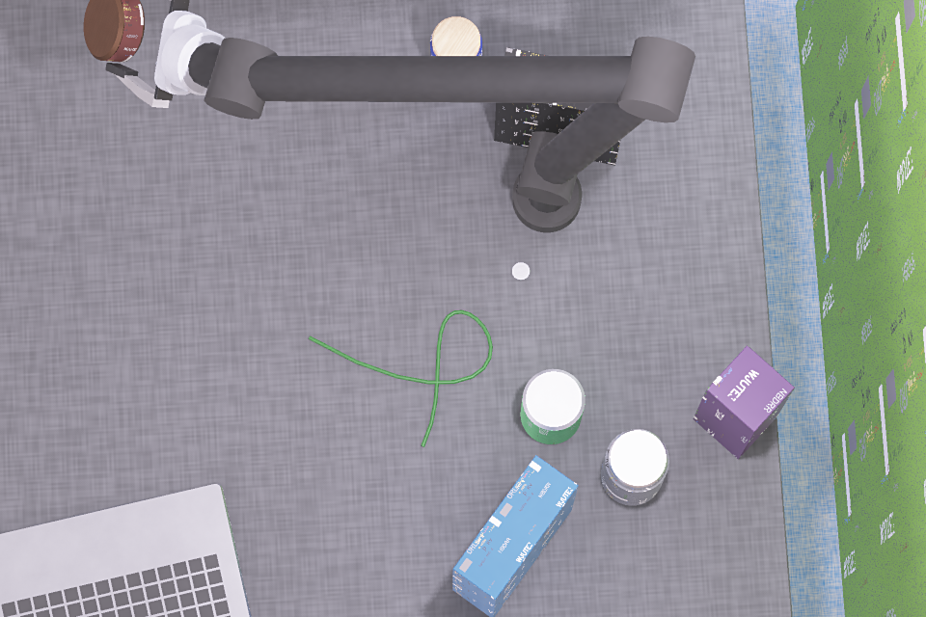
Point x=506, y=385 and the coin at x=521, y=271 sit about 0.14 metres from each other.
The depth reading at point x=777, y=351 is 4.59 metres.
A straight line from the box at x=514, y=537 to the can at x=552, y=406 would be 0.20 metres long.
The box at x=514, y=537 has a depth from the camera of 3.48 metres.
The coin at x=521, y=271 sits 3.75 metres from the camera.
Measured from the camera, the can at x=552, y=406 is 3.61 metres away.
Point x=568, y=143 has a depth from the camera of 3.44 metres.
